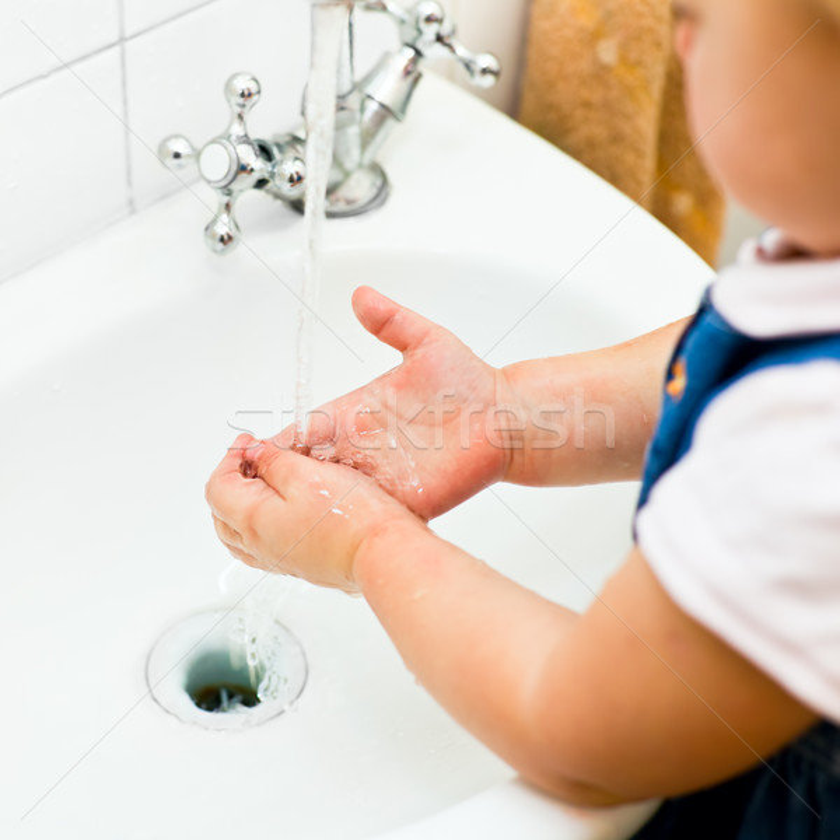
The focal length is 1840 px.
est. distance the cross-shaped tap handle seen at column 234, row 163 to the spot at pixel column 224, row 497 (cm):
13.5
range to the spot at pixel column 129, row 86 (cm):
70.3
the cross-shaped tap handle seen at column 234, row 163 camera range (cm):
69.1
